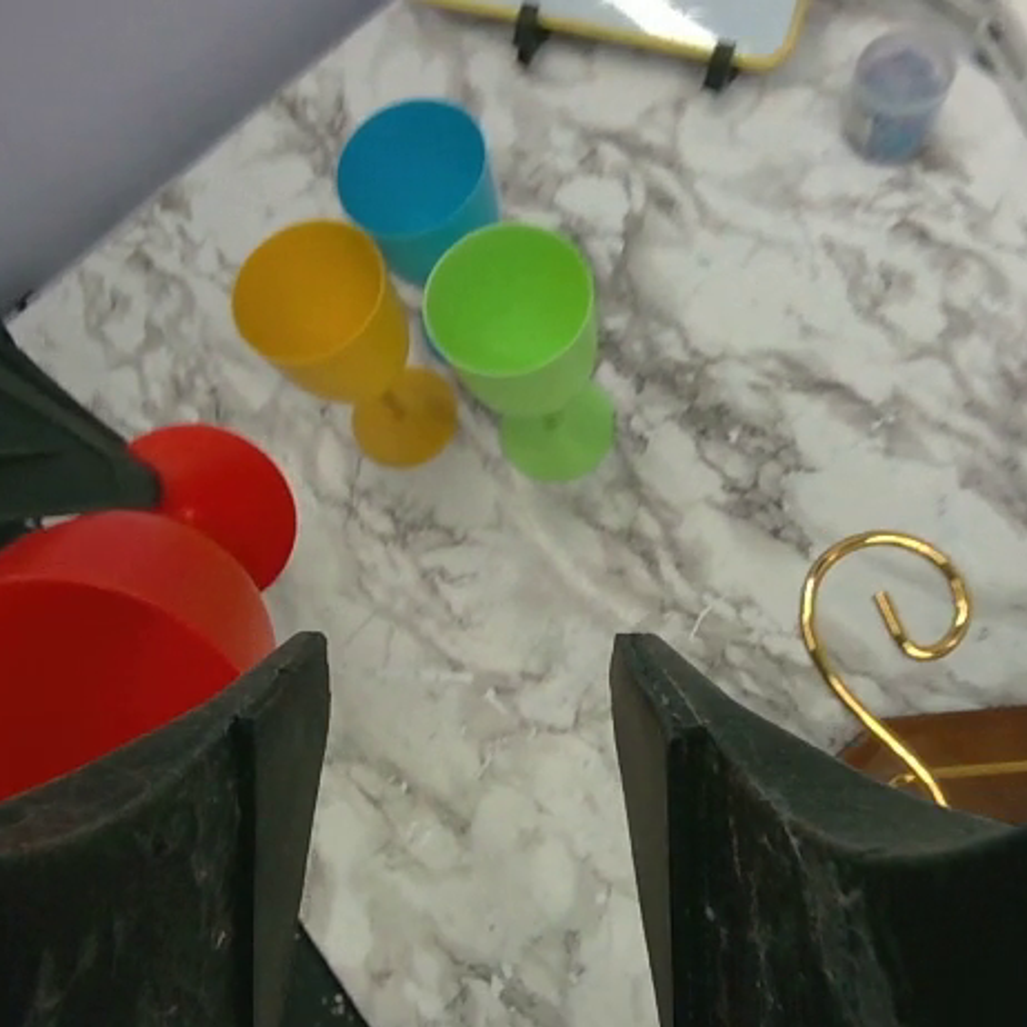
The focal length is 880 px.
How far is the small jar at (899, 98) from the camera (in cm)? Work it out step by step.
True span: about 5.5 cm
Edges: (855, 79), (936, 114)
Span in pixels = sqrt((936 - 855)^2 + (114 - 79)^2) = 88 px
Depth = focal length * true span / span in pixels = 880 * 5.5 / 88 = 55.0 cm
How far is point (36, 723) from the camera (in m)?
0.18
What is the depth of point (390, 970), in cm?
51.0
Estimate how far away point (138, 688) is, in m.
0.18
